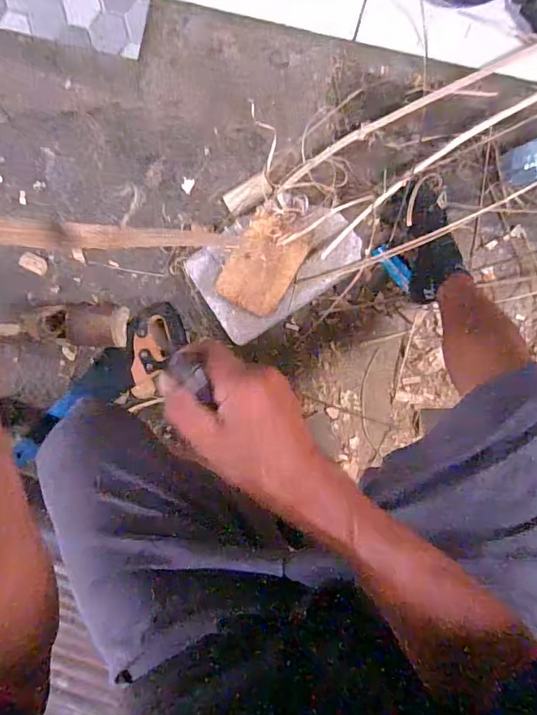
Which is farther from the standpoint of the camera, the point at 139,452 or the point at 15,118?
the point at 15,118

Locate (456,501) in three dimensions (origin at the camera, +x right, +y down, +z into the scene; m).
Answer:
(0.201, 0.155, 0.495)

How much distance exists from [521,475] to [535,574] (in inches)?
3.80

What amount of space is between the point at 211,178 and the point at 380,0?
46.0 cm

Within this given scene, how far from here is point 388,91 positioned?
91.4 centimetres

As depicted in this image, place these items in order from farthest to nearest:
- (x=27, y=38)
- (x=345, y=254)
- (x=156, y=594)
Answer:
(x=27, y=38) > (x=345, y=254) > (x=156, y=594)

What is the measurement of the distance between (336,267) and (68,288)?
56.8cm

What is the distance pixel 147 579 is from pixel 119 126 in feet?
2.937

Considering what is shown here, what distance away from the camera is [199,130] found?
973 mm

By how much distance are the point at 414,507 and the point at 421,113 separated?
75.9 cm

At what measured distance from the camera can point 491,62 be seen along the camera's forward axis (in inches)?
34.25

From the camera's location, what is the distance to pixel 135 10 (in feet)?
3.080

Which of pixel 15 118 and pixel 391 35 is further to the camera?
pixel 15 118

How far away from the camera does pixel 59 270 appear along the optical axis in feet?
3.277

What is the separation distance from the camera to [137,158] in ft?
3.252

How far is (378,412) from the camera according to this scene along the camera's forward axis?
936 mm

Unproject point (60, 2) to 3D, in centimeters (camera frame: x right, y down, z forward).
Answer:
(-42.0, -71.6, 95.7)

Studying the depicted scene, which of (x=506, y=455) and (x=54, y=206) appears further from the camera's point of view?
(x=54, y=206)

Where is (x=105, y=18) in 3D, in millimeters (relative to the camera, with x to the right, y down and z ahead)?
(-325, -679, 947)

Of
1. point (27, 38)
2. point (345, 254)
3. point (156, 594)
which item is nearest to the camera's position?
point (156, 594)

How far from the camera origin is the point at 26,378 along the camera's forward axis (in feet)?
3.225

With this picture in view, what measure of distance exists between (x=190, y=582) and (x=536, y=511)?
1.167 feet

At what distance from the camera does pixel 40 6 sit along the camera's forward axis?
960mm
